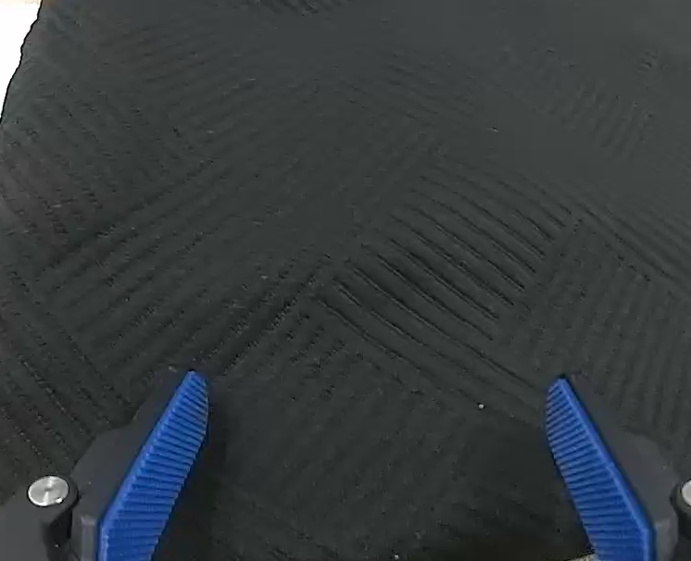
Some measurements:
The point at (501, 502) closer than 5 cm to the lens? no
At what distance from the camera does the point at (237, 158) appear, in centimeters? Somewhere near 16.4 cm.
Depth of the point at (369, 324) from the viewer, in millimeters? Roughly 143 mm.
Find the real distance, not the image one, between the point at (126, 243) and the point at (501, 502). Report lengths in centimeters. They're about 11.3 cm apart.
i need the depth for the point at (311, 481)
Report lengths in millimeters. Close to 120 mm.
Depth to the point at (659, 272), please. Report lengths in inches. Close to 6.3 in.
